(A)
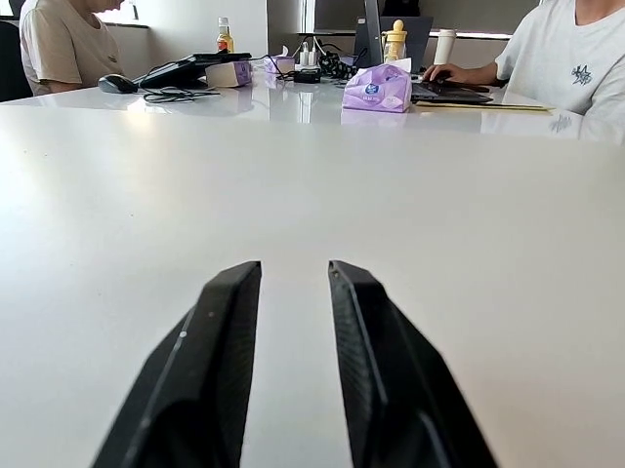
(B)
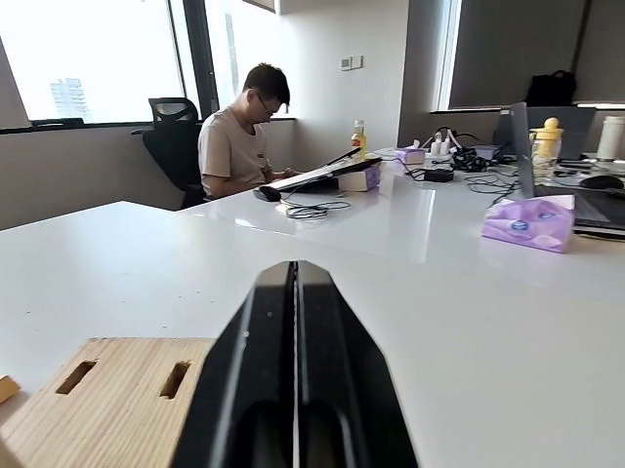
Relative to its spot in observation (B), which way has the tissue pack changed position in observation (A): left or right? left
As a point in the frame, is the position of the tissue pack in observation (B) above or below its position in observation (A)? below
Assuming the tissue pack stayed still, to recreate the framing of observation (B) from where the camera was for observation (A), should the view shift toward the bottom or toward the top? toward the top
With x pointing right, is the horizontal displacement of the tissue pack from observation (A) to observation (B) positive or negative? positive
